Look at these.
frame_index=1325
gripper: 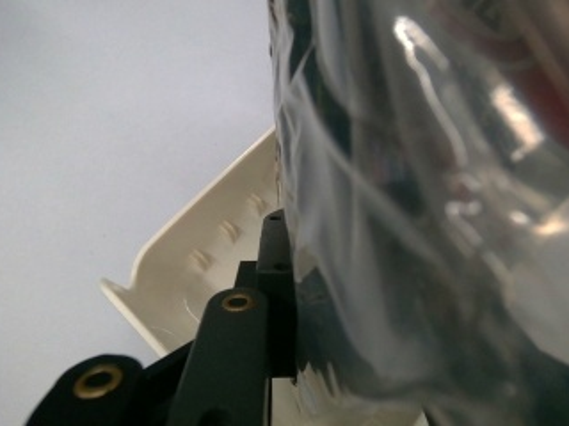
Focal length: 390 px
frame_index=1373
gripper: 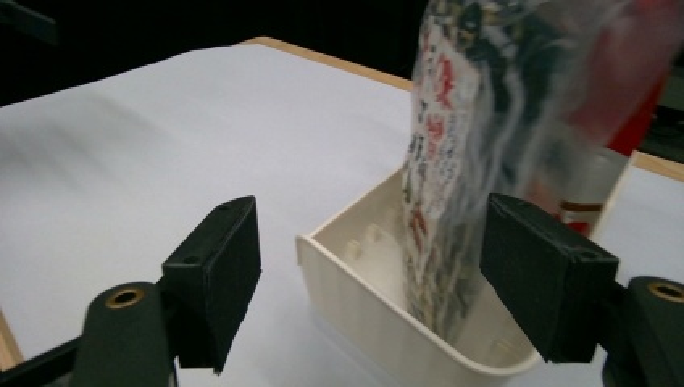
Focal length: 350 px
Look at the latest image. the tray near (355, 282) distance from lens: 18.0 cm.
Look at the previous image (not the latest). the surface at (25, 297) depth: 24.6 cm.
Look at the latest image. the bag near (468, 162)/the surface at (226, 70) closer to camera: The bag near (468, 162).
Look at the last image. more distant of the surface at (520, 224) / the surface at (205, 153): The surface at (205, 153).
